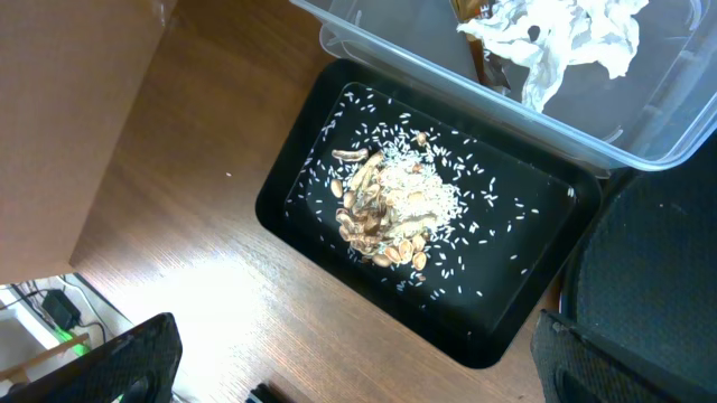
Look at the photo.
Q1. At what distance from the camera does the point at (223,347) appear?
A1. Approx. 43.9 cm.

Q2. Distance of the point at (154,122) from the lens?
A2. Approx. 48.5 cm.

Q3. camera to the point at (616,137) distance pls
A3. Approx. 30.4 cm.

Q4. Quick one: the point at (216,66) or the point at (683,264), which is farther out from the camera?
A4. The point at (216,66).

